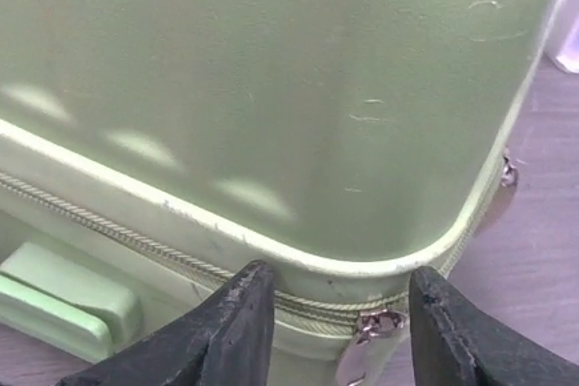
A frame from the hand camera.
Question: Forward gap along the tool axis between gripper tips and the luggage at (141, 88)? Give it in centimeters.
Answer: 2.1 centimeters

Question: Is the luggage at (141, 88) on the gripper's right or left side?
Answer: left

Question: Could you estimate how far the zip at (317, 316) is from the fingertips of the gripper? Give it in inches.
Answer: 0.6 inches

